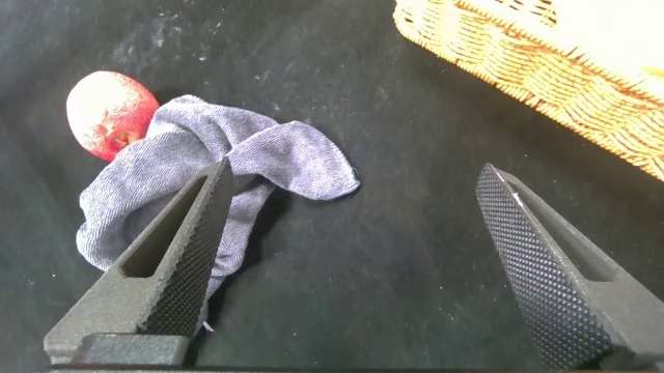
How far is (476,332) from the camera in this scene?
209mm

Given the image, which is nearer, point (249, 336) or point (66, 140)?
point (249, 336)

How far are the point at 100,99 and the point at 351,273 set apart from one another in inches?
9.21

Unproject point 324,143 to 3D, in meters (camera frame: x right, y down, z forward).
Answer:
(-0.004, -0.035, 0.251)

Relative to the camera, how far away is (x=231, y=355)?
0.248 m

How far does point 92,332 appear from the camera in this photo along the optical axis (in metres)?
0.064

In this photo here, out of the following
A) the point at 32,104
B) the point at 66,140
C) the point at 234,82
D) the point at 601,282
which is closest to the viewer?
the point at 601,282

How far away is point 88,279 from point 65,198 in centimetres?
8.6

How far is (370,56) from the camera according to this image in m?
0.268

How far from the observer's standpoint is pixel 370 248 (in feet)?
0.779

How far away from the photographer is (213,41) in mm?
316

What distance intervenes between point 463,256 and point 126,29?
0.393m

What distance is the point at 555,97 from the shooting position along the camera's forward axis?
206mm

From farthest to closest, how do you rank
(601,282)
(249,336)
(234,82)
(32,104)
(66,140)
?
1. (32,104)
2. (66,140)
3. (234,82)
4. (249,336)
5. (601,282)

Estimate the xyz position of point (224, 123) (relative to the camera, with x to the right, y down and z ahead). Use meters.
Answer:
(-0.078, -0.049, 0.249)

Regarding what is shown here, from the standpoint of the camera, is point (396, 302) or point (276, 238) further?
point (276, 238)

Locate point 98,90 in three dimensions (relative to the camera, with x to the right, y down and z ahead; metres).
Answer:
(-0.182, -0.078, 0.262)

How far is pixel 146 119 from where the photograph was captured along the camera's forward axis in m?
0.278

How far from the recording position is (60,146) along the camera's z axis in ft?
1.110

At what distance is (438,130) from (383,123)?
0.040m

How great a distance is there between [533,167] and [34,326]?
43.1cm

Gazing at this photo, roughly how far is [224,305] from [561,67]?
0.270 m

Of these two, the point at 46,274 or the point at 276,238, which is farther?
the point at 46,274
